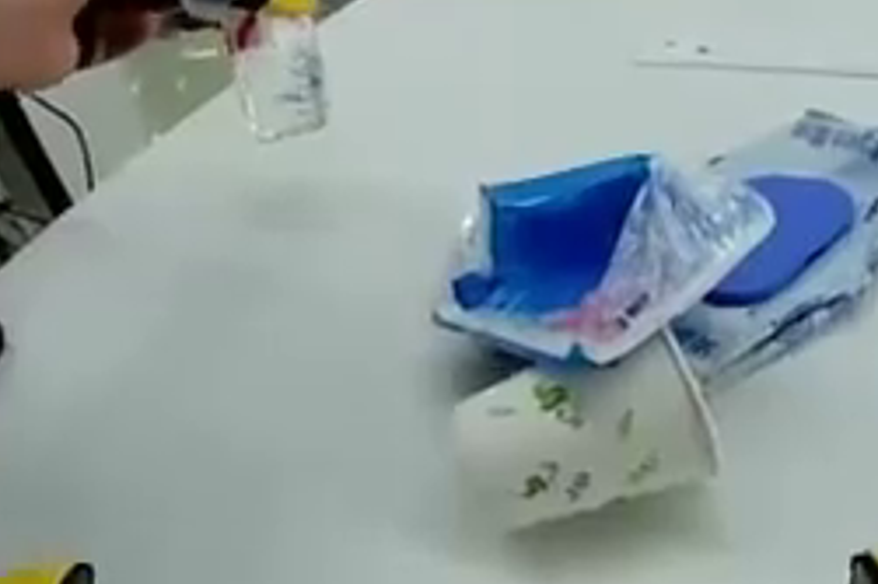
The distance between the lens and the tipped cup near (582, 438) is 23.5 cm.
